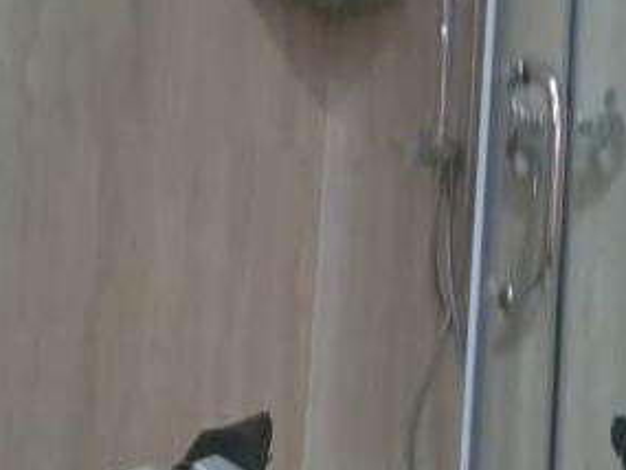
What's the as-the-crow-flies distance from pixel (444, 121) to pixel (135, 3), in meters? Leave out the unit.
0.55
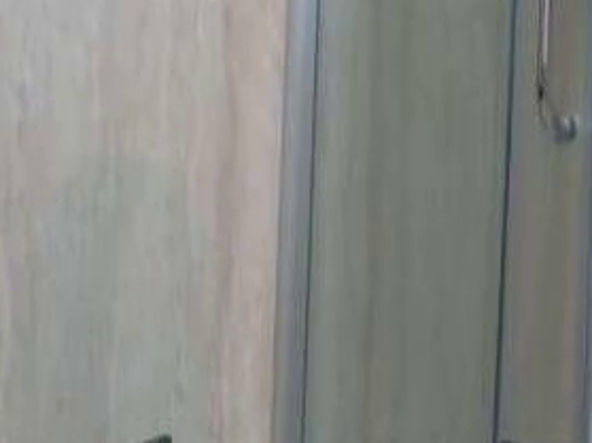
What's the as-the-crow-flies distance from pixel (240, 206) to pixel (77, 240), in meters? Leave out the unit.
0.22
